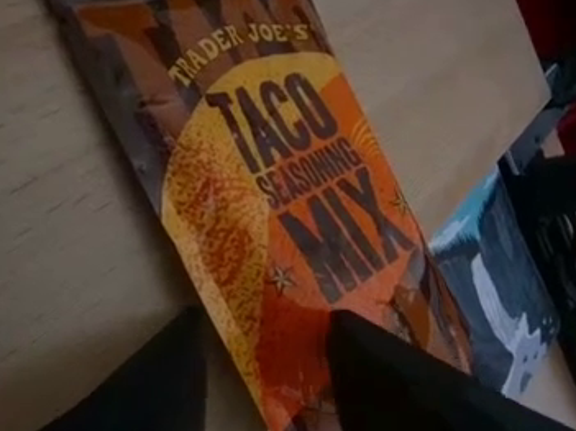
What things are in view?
Seasoning packet, wooden surface, blue-and-white patterned item, dark gripper fingers
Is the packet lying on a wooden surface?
Yes, it is.
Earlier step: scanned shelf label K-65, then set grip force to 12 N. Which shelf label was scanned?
K-65
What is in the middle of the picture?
A taco seasoning mix packet
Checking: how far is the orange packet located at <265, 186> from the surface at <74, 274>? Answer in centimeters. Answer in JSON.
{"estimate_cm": 4.5}
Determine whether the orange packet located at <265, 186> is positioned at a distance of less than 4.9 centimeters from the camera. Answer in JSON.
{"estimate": false}
